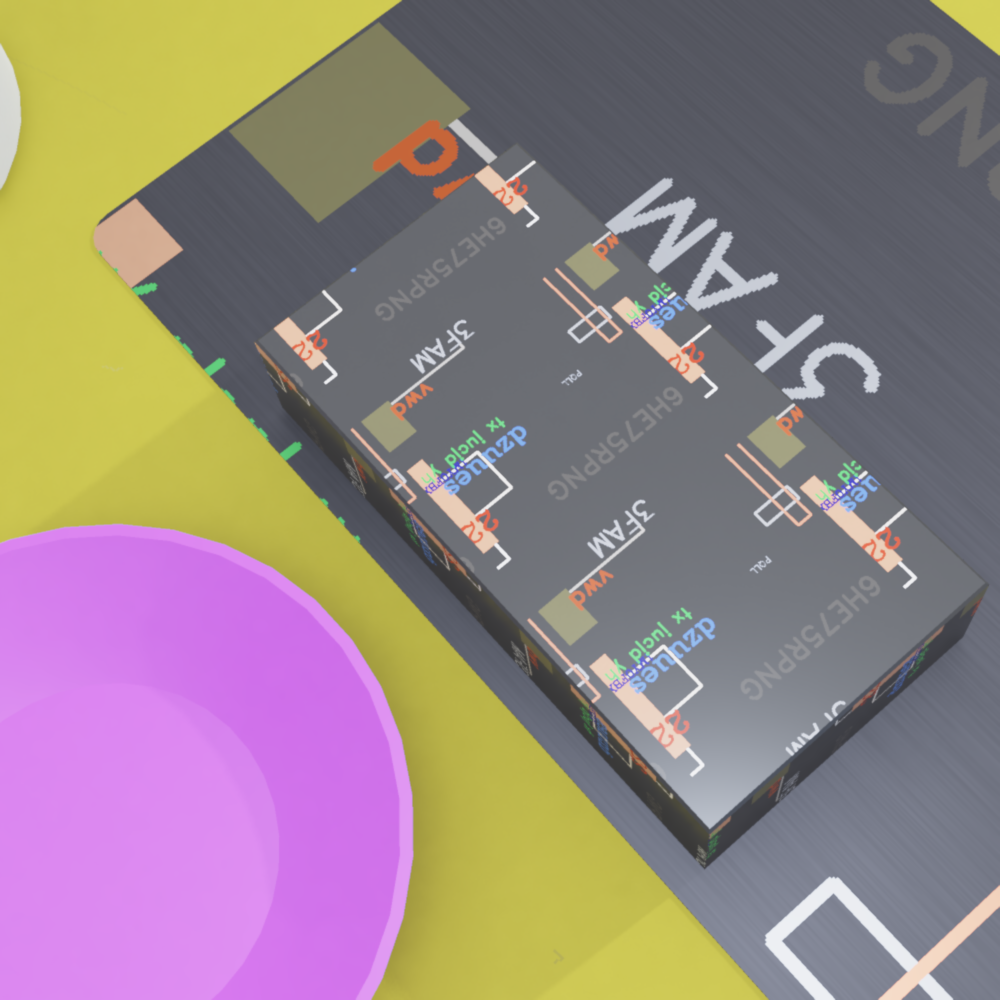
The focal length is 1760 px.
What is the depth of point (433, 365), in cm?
43.6
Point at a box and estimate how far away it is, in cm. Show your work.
Pixel: (620, 498)
Opposite edges: (396, 234), (853, 734)
Size in pixels = sqrt((853 - 396)^2 + (734 - 234)^2) = 677 px
Real size: about 16.9 cm
Depth = focal length * real size / size in pixels = 1760 * 16.9 / 677 = 43.9 cm
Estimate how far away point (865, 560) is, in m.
0.407
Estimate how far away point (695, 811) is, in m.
0.387
